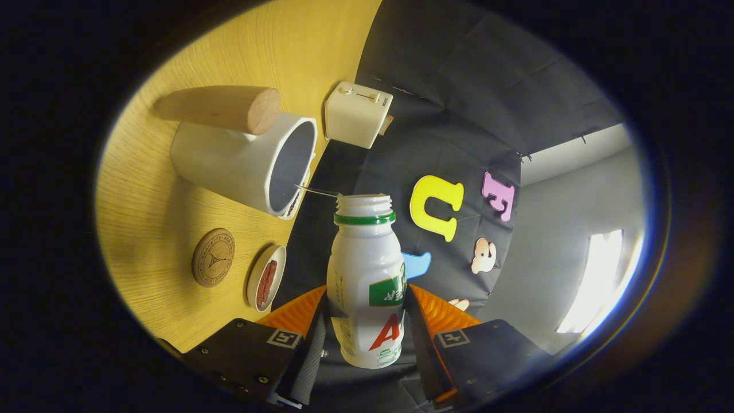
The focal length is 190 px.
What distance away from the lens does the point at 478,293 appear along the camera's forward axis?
972 mm

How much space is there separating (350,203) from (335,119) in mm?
580

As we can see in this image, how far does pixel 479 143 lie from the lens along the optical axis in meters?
1.06

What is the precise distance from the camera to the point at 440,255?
0.92m

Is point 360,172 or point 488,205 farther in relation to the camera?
point 488,205

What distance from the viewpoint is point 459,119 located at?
1024 mm

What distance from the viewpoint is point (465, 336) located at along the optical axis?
0.200 ft

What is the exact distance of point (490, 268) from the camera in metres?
1.01

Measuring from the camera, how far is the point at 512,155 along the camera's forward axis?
1.14 meters

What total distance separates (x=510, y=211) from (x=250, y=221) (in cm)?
146.7

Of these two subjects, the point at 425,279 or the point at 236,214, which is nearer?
the point at 236,214

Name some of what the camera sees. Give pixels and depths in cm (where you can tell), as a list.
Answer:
- bottle (367,280): 10.2 cm
- round coaster (212,257)
- cream boxy appliance (356,113): 51.0 cm
- yellow wooden table (149,229)
- cup (247,158): 9.4 cm

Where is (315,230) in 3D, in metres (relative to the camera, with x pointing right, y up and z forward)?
(-0.243, -0.082, 0.787)

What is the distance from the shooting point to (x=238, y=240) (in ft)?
0.88

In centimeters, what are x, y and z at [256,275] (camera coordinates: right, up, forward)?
(-22.8, -14.0, 30.1)

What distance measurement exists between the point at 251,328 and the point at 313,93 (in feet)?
1.64

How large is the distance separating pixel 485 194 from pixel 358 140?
34.98 inches

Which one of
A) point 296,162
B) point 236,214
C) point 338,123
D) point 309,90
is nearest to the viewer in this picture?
point 296,162
